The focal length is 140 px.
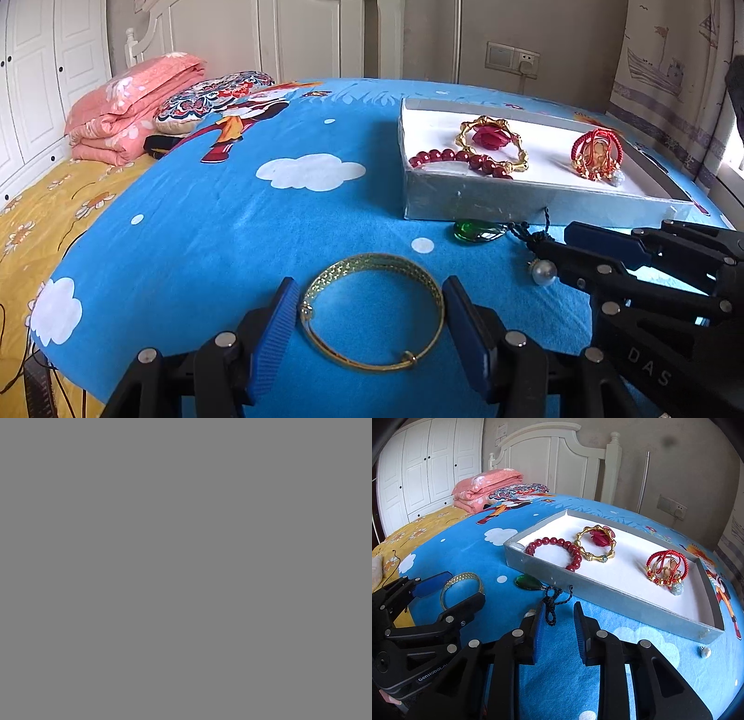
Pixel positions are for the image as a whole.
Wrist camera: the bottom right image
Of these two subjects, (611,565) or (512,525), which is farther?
(512,525)

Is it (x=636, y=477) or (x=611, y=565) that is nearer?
(x=611, y=565)

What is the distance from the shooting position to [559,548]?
0.209 meters

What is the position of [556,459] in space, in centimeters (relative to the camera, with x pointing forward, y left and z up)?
(78.0, 2.2, 79.5)

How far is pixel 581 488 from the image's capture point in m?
0.802

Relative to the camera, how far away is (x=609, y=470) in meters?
0.612

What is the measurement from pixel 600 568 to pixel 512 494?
68.2cm

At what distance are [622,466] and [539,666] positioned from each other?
0.921 m

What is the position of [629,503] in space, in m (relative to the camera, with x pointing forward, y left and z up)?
(0.697, -0.409, 0.396)

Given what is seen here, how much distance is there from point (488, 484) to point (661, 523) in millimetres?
1192

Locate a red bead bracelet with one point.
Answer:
[558, 551]

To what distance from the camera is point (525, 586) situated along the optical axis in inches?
5.89

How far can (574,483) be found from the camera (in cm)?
81.3

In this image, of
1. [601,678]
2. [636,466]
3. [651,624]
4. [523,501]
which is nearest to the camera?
[601,678]

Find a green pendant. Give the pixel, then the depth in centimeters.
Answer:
(527, 581), 15.2 centimeters

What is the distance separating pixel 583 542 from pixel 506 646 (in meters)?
0.196

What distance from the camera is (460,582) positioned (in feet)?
0.496

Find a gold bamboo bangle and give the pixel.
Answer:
(595, 546)

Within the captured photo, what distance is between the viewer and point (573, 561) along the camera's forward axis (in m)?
0.172

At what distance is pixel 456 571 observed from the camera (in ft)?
0.538
